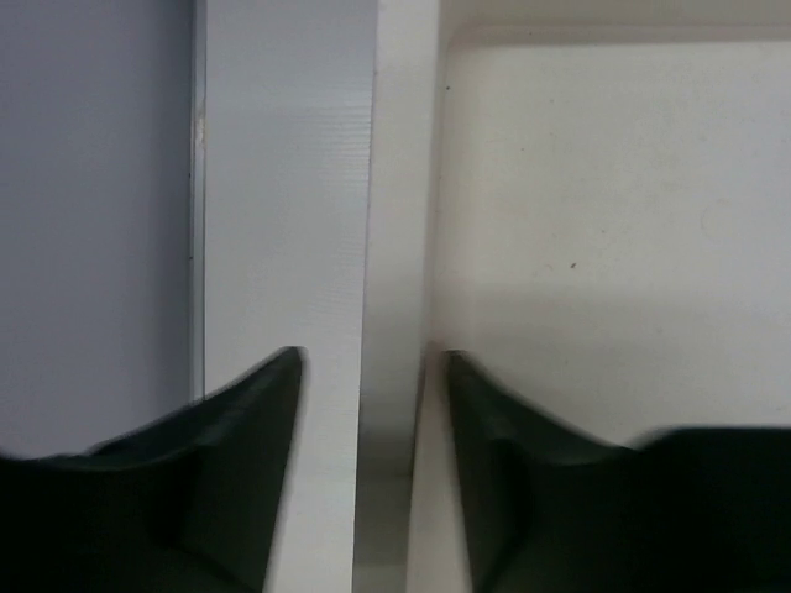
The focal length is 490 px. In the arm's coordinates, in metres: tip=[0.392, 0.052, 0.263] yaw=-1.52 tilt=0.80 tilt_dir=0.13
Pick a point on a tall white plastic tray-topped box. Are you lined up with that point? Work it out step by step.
Tall white plastic tray-topped box: pixel (581, 173)
Spot straight below the gripper: (372, 359)
Offset right in the image ~ 0.061 m
Offset up in the image ~ 0.056 m
Image right, in the arm's axes = (cos(yaw), sin(yaw)) = (cos(-1.52), sin(-1.52)) = (0.051, -0.999)
Image up, in the arm's axes = (-sin(yaw), cos(yaw)) = (0.999, 0.051)
Move = offset right * image right + offset up * image up = 0.061 * (0.051, -0.999) + 0.056 * (0.999, 0.051) = (0.059, -0.058) m
Target = tip + move = (0.392, 0.052) + (0.059, -0.058) = (0.451, -0.006) m
Length of the move = sqrt(0.059**2 + (-0.058)**2) = 0.083 m
Lined up (within 0.02 m)? 0.083 >= 0.02, so no
